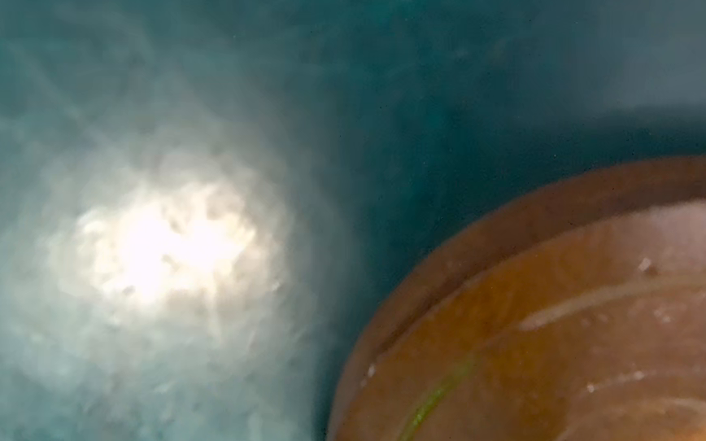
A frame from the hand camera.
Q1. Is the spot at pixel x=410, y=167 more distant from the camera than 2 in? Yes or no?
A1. yes

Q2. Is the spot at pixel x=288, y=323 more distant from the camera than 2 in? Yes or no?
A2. yes

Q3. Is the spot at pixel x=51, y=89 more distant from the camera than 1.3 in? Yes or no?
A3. yes

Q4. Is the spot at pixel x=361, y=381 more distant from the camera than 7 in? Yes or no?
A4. no

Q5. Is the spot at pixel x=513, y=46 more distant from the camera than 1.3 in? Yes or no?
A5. yes

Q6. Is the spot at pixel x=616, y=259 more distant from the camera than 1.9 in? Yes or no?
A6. yes

